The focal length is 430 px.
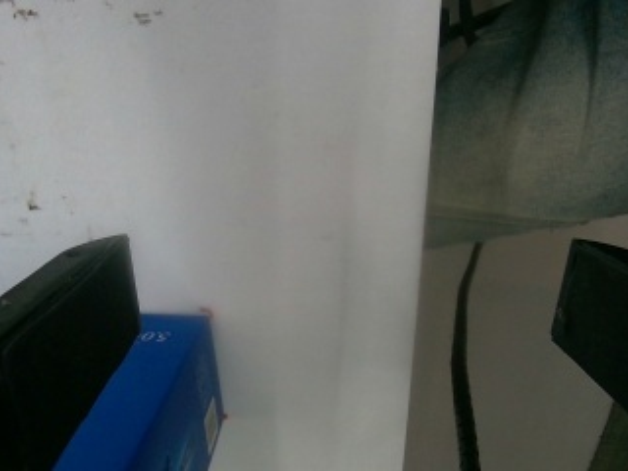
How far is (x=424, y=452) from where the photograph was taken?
1243 mm

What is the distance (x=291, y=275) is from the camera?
283 mm

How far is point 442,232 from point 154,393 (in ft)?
0.913

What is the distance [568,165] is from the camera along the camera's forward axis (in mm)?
350

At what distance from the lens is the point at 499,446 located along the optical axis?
3.982ft

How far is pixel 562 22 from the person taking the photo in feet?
1.169

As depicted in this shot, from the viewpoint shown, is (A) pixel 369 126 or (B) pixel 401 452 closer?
(A) pixel 369 126

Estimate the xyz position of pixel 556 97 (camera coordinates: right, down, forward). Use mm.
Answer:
(194, -111, 345)

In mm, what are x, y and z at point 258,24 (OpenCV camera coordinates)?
(-31, -114, 229)

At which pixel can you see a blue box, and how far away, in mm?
(169,391), 233 mm

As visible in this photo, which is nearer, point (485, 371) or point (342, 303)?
point (342, 303)

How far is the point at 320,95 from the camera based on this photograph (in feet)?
0.790

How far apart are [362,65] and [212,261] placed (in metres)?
0.153

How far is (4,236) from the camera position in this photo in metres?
0.286

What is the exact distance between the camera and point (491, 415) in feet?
3.848

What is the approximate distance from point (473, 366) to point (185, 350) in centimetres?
102.2

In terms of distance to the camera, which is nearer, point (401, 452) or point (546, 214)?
point (401, 452)

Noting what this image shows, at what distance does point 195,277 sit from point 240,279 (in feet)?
0.102
